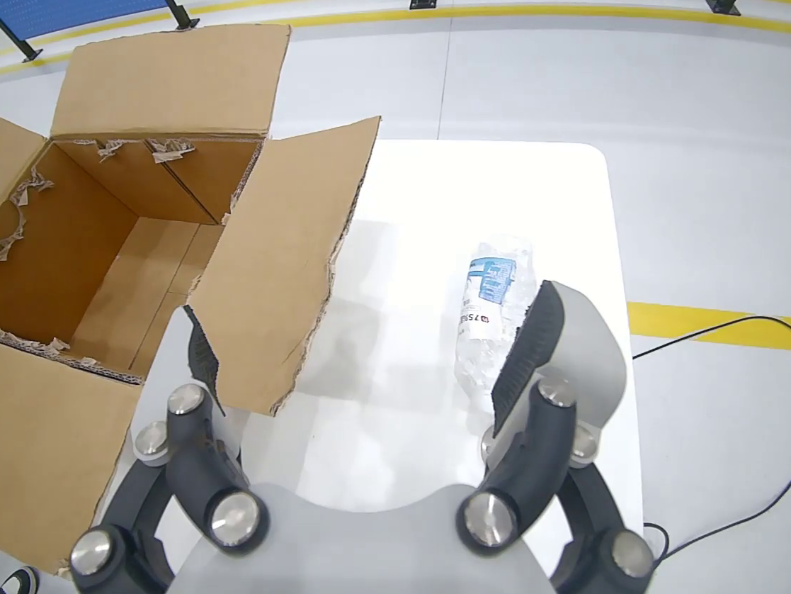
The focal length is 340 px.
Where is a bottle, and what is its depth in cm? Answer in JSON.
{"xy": [499, 290], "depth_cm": 34.1}
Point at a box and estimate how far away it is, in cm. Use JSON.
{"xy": [156, 196], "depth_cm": 45.6}
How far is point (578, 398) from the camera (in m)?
0.081
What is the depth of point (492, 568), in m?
0.055
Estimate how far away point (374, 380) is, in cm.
36.6
